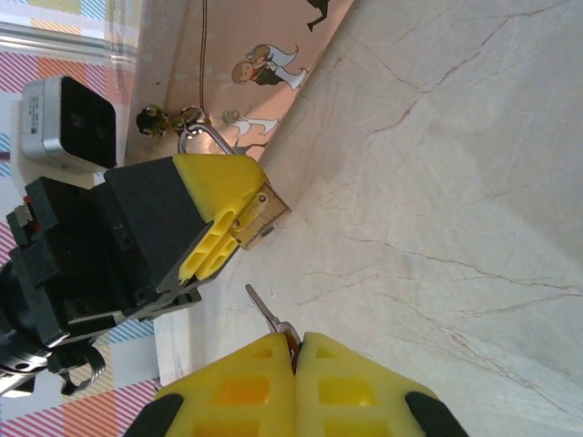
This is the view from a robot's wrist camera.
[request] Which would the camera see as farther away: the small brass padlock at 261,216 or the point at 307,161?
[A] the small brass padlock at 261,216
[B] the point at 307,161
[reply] B
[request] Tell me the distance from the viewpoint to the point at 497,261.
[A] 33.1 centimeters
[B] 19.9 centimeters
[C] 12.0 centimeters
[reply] C
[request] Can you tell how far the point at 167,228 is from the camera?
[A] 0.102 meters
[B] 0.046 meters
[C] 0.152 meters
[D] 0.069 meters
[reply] C
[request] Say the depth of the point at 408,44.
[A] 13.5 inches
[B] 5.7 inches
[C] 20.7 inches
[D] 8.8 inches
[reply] B
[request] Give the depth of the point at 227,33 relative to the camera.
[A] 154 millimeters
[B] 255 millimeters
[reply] A
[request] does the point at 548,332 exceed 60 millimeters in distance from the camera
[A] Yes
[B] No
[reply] A
